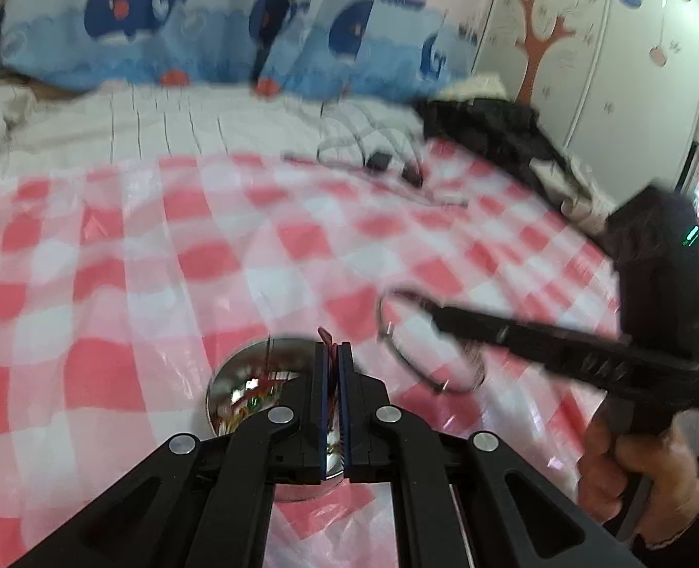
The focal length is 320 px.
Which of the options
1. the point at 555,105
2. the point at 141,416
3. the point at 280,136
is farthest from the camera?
the point at 555,105

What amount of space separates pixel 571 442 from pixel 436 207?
1.358 ft

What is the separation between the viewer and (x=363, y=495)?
16.7cm

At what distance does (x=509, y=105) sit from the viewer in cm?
69.0

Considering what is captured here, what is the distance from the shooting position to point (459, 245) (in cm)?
41.8

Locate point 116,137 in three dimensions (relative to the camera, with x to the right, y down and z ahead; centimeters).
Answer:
(-42.7, -27.0, 42.0)

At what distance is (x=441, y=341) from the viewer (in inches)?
10.74

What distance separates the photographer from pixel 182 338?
21.0 centimetres

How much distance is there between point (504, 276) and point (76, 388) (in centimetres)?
43.6

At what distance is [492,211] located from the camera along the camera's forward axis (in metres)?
0.565

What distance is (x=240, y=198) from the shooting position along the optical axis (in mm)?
377

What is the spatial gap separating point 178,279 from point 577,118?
1604mm

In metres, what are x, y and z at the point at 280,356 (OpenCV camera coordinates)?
(-0.043, 0.046, 0.192)

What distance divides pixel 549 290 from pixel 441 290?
22.3cm

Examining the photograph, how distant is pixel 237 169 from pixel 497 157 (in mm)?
604

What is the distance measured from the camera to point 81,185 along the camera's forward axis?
0.274 metres

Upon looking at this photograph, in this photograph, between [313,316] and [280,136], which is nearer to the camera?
[313,316]

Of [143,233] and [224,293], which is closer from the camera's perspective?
[224,293]

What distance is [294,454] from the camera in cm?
6.8

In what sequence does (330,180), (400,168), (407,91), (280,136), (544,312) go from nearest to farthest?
1. (544,312)
2. (330,180)
3. (280,136)
4. (400,168)
5. (407,91)

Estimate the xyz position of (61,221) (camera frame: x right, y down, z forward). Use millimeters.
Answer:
(-321, -68, 239)

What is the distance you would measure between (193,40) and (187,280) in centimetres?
80.9
